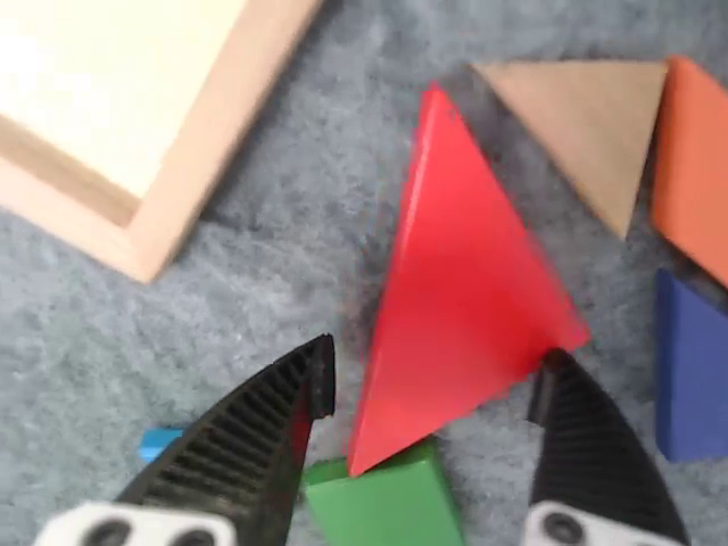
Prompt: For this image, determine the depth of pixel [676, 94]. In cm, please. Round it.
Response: Pixel [676, 94] sits about 10 centimeters away.

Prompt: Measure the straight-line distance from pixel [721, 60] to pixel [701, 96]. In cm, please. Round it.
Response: roughly 1 centimeter

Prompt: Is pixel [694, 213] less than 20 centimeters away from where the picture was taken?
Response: Yes.

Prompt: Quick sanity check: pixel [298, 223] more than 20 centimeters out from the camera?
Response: No.

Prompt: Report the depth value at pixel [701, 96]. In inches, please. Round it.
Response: I'd say 4 inches.

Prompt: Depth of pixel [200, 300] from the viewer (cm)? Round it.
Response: Estimated at 12 centimeters.

